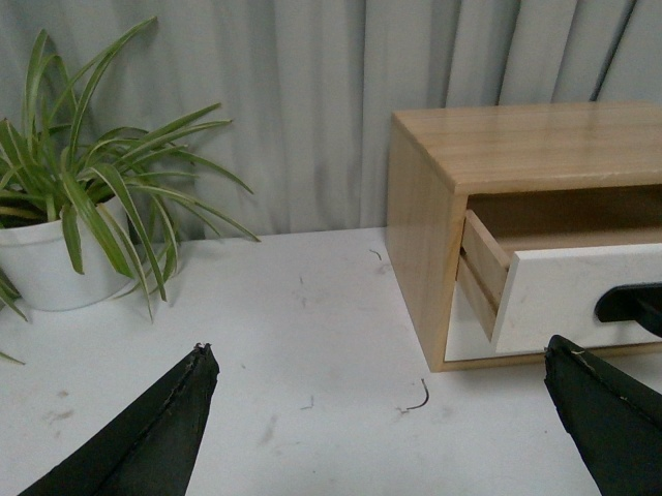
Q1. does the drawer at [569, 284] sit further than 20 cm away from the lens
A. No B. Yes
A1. B

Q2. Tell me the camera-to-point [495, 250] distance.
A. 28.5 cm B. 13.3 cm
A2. A

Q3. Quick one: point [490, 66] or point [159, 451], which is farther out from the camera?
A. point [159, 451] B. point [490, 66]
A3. B

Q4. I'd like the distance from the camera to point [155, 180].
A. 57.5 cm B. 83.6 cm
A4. A

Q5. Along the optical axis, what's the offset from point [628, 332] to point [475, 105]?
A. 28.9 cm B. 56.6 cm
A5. A

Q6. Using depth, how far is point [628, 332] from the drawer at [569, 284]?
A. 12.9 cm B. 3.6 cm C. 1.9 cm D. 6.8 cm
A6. D

